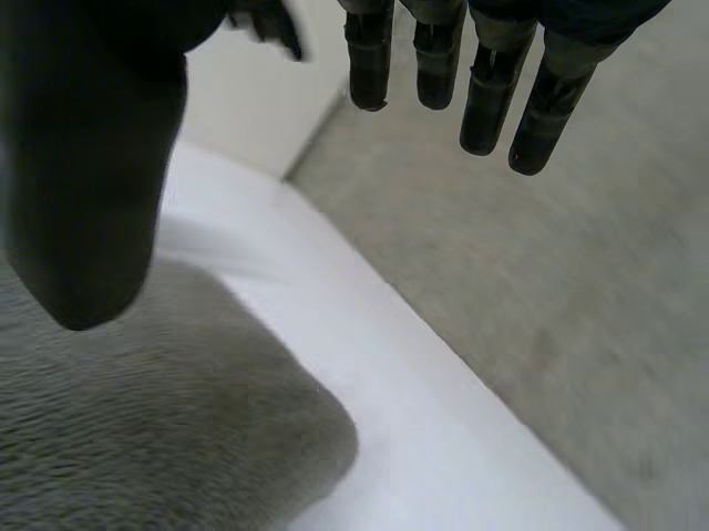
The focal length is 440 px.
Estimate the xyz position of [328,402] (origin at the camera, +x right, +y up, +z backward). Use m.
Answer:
(-0.019, -0.118, -0.366)

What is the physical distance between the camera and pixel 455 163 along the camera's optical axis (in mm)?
729

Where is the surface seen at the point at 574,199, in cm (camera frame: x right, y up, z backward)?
(31.8, 8.9, -61.7)

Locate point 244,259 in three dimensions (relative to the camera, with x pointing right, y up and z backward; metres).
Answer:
(-0.118, 0.003, -0.487)

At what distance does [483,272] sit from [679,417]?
301mm

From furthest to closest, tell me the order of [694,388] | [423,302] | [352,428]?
[423,302], [694,388], [352,428]

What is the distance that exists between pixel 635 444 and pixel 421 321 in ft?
1.060

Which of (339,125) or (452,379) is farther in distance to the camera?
(339,125)

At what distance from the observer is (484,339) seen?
0.666 meters

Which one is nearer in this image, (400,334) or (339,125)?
(400,334)

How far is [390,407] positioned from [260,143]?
590mm

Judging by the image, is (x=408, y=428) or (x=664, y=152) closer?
(x=408, y=428)

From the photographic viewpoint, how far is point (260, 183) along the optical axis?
2.617 ft

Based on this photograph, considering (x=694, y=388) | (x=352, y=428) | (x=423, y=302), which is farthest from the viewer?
(x=423, y=302)

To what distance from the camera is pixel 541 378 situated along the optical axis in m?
0.613

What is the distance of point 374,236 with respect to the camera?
2.634 feet

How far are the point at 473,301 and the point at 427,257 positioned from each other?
10.9 cm

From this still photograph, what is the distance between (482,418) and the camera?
54.4 cm

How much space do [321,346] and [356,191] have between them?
45.8 centimetres

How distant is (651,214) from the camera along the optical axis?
1.842 feet

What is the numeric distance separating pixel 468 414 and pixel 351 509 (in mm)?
277

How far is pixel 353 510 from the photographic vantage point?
0.294 m

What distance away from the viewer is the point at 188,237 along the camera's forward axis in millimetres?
448
